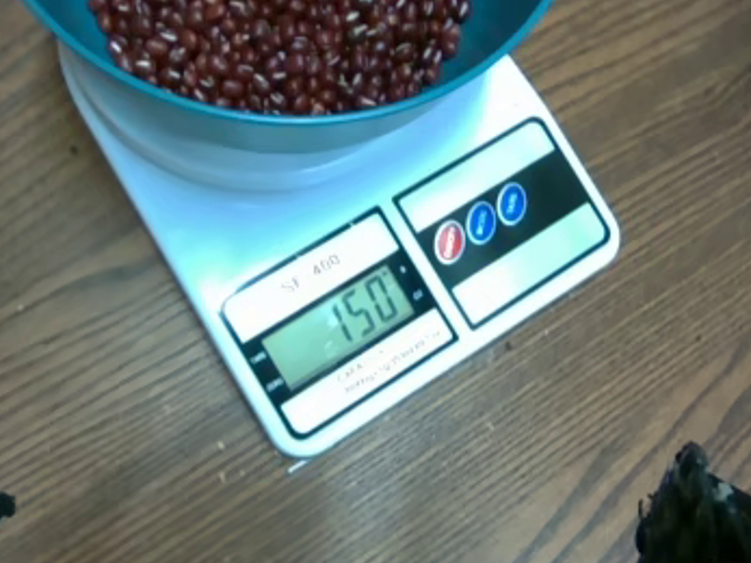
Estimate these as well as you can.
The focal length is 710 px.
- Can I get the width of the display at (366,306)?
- roughly 0.021 m
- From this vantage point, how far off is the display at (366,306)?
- About 0.247 m.
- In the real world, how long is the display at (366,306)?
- around 0.052 m
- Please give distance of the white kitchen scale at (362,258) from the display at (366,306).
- Straight line: 0.017 m.
